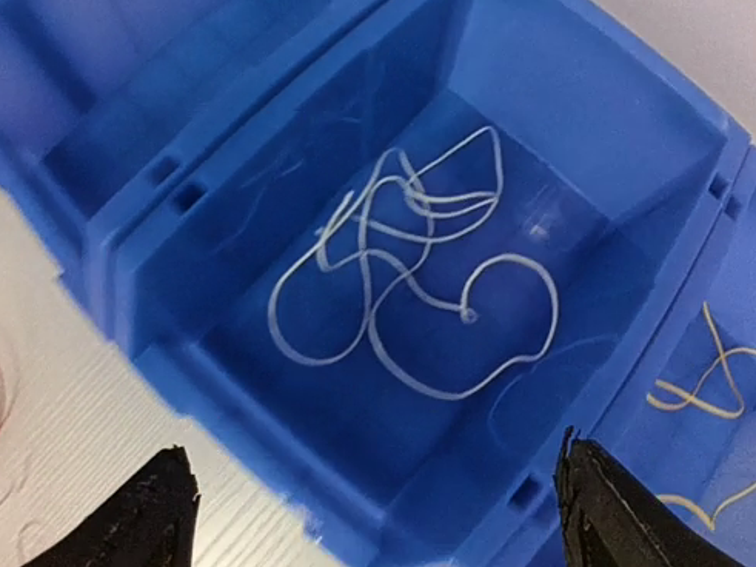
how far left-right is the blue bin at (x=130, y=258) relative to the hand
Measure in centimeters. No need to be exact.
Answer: That's 8cm to the left.
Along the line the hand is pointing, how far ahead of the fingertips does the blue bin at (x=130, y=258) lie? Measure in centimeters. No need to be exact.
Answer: Still 7cm.
